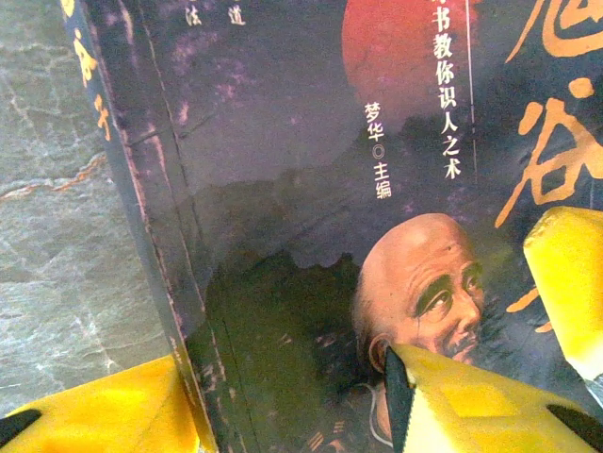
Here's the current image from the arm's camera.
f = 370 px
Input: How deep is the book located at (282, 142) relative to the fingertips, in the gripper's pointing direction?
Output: 0.006 metres
